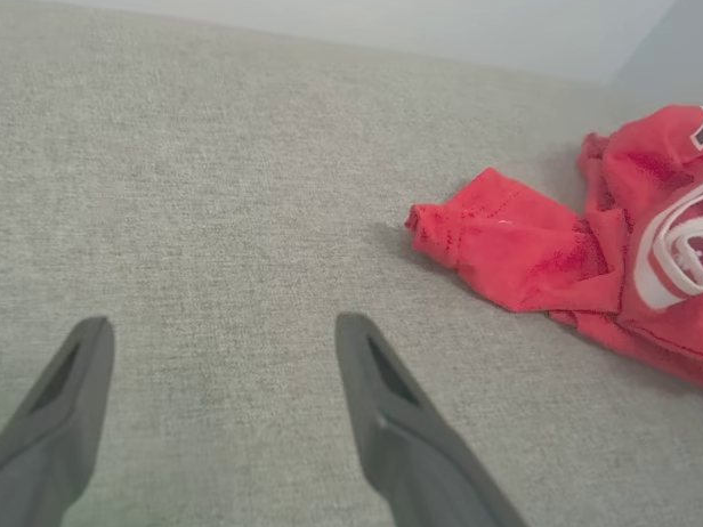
Question: I want to know how far pixel [551, 413] is from pixel [268, 358]. Report lengths in centimetres.
Answer: Around 10.6 cm.

Question: How far away does pixel [10, 187] sit from the point where this was shot? Report lengths in centimetres.
Answer: The depth is 18.5 cm.

Question: is pixel [312, 227] more distant from the lens than pixel [268, 358]
(yes/no)
Answer: Yes.

Question: Estimate how far from the lens pixel [551, 413] is. Report lengths in centimetres.
Answer: Pixel [551, 413] sits about 21.6 cm away.

Question: what is distance of pixel [32, 118] to the camera
Report lengths in centimetres.
Answer: Depth: 21.3 cm.

Question: Give me the range from the camera to pixel [476, 418]. Report lengths in centimetres.
Answer: Maybe 20.1 cm.

Question: What's the distance to pixel [509, 355] from the camera position? Report lengths in centimetres.
Answer: Approximately 22.5 cm.

Question: What distance separates pixel [10, 187] from pixel [476, 418]? Report lengths in centimetres.
Answer: Around 18.5 cm, point to point.

